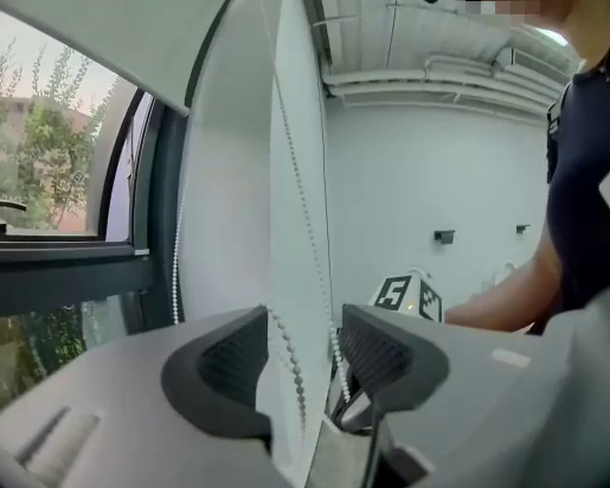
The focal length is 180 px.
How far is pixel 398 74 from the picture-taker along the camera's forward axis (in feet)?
3.525

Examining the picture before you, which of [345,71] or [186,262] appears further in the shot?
[345,71]

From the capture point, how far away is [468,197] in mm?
1472

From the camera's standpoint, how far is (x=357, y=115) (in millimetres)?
1649

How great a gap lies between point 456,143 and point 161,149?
2.478 meters

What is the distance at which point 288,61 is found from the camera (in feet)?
1.112

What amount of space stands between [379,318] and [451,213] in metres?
2.107

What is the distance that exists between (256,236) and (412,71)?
1997 millimetres

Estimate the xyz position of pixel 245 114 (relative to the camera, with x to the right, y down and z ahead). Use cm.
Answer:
(-11.7, -24.6, 28.2)

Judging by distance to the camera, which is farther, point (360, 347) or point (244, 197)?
point (244, 197)

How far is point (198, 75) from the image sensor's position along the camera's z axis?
0.309 m

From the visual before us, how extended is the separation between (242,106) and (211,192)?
7.27 inches

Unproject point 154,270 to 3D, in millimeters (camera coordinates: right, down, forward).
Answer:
(-324, 66, 326)

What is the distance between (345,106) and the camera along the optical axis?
1.608 meters

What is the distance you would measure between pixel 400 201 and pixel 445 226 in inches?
22.09

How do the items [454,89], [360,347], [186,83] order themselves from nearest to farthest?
[360,347] → [186,83] → [454,89]

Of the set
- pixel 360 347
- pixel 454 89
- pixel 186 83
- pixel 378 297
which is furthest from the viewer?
pixel 454 89

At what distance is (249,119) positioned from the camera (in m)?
0.281

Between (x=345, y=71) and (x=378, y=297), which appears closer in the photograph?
(x=378, y=297)

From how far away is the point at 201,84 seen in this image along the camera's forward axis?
311 mm

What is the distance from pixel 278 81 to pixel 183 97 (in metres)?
0.237

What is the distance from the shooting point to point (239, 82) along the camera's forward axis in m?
0.282

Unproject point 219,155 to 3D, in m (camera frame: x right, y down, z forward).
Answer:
(-0.167, -0.167, 0.302)
